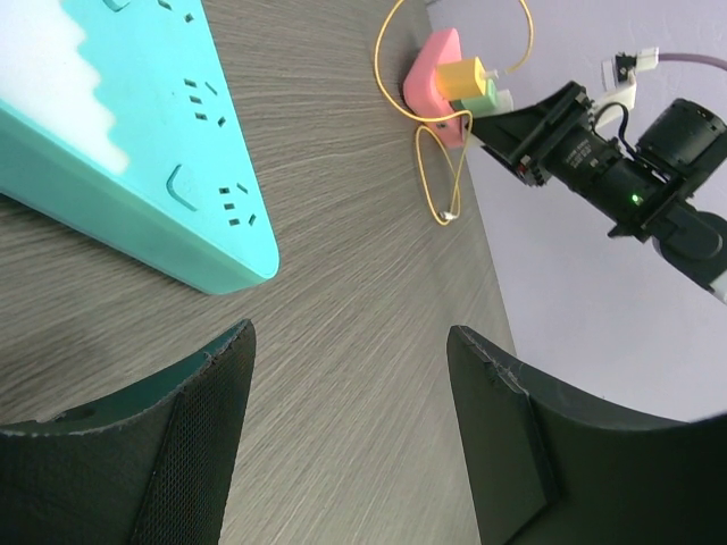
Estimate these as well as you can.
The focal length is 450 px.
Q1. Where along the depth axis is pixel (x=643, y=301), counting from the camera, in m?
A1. 0.678 m

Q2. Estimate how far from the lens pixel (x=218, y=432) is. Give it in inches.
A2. 4.3 in

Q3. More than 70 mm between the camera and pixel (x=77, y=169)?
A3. yes

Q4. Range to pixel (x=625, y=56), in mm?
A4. 441 mm

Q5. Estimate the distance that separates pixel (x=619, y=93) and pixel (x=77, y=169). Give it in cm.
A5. 49.5 cm

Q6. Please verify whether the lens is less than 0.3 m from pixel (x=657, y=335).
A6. no

